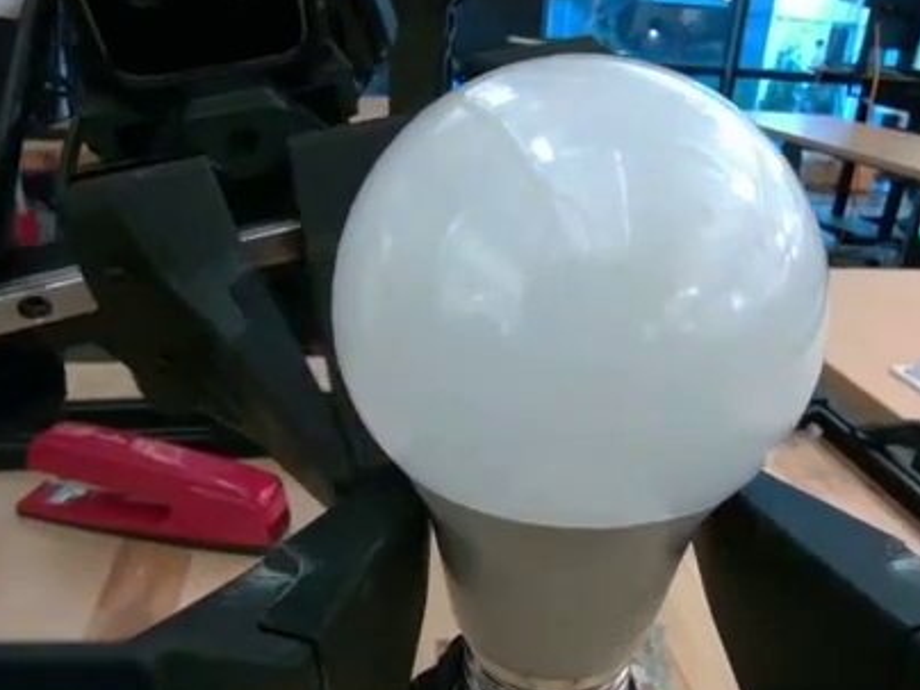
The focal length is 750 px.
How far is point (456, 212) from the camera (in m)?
0.070
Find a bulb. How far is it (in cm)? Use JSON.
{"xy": [581, 281], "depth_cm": 6.7}
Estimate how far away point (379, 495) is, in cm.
8.8
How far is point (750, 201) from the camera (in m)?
0.072
